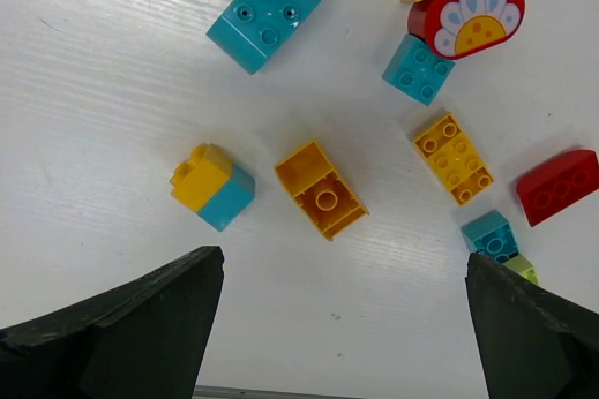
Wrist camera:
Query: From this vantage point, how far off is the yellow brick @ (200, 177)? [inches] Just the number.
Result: 10.5
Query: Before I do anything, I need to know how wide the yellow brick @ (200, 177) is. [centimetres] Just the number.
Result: 4.0
